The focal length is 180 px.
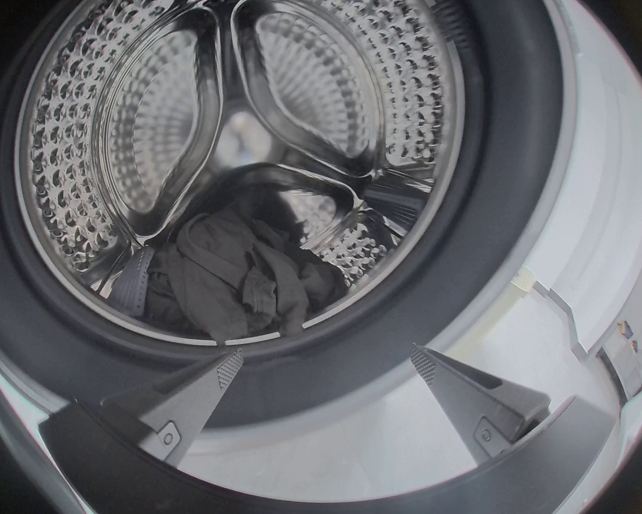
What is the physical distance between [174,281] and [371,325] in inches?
6.72

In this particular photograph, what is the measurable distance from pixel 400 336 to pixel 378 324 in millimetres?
22

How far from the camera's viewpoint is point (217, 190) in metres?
0.237

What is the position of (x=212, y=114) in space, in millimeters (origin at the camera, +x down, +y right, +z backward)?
(-183, -138, -171)

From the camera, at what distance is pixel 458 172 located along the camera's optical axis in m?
0.109

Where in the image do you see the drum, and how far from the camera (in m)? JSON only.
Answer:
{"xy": [302, 97], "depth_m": 0.207}

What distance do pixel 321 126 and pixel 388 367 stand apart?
32.2 centimetres

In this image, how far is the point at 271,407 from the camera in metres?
0.102

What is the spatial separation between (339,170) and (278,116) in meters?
0.144

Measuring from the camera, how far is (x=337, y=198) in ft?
1.142

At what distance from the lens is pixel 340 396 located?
0.110 metres

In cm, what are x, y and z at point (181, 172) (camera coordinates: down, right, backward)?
(-12.0, -19.8, -20.2)

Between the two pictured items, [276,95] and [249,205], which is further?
[249,205]

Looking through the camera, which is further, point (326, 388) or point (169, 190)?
point (169, 190)

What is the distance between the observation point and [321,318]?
6.42 inches

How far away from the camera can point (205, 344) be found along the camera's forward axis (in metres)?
0.124

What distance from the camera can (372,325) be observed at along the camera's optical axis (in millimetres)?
143

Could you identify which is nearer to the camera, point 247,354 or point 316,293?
point 247,354
